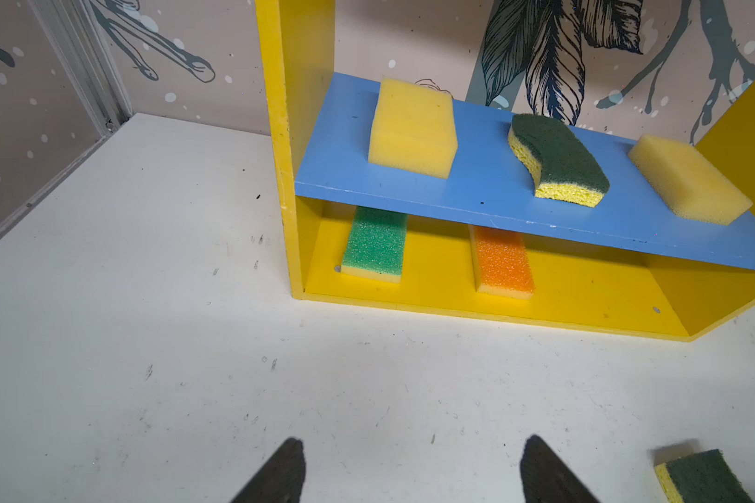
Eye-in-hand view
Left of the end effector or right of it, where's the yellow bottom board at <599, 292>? Right.
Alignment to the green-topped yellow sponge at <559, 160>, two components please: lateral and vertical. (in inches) 5.3 in right, 1.7 in up.
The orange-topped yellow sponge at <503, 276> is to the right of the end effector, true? Yes.
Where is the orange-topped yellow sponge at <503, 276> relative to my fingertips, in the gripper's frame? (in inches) 4.5 in right, 3.4 in down, 10.6 in forward.
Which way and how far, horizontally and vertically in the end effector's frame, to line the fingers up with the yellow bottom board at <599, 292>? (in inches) 10.2 in right, 4.9 in down.
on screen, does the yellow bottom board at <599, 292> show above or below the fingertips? Above.
